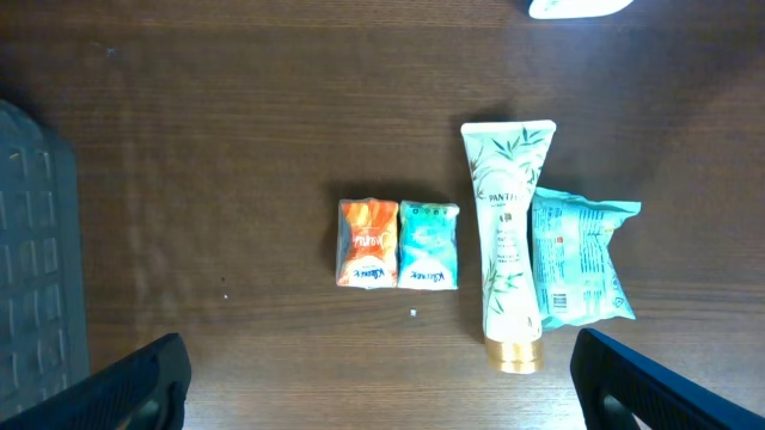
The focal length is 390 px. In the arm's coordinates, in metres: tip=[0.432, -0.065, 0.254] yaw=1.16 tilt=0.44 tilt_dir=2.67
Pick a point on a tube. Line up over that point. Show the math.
Tube: pixel (506, 145)
Going straight down, the gripper lands at: (375, 250)
Error right in the picture ≈ 0.107 m
Error up in the picture ≈ 0.089 m
Picture right, in the arm's axes = (cos(yaw), sin(yaw)) = (cos(1.16), sin(1.16)) = (0.399, 0.917)
Picture up, in the arm's axes = (-sin(yaw), cos(yaw)) = (-0.917, 0.399)
Move = error right × picture right + error up × picture up = 0.107 × (0.399, 0.917) + 0.089 × (-0.917, 0.399) = (-0.039, 0.134) m
Goal = tip + move = (0.432, -0.065) + (-0.039, 0.134) = (0.393, 0.069) m
Length of the move = √((-0.039)² + 0.134²) = 0.140 m
Lined up to begin with (within 0.02 m)? 0.140 ≥ 0.02, so no
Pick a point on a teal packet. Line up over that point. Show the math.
Teal packet: pixel (428, 219)
Going straight down, the gripper lands at: (375, 250)
Error right in the picture ≈ 0.044 m
Error up in the picture ≈ 0.027 m
Picture right, in the arm's axes = (cos(yaw), sin(yaw)) = (cos(1.16), sin(1.16)) = (0.399, 0.917)
Picture up, in the arm's axes = (-sin(yaw), cos(yaw)) = (-0.917, 0.399)
Move = error right × picture right + error up × picture up = 0.044 × (0.399, 0.917) + 0.027 × (-0.917, 0.399) = (-0.007, 0.051) m
Goal = tip + move = (0.432, -0.065) + (-0.007, 0.051) = (0.425, -0.014) m
Length of the move = √((-0.007)² + 0.051²) = 0.051 m
Lined up to begin with (within 0.02 m)? 0.051 ≥ 0.02, so no
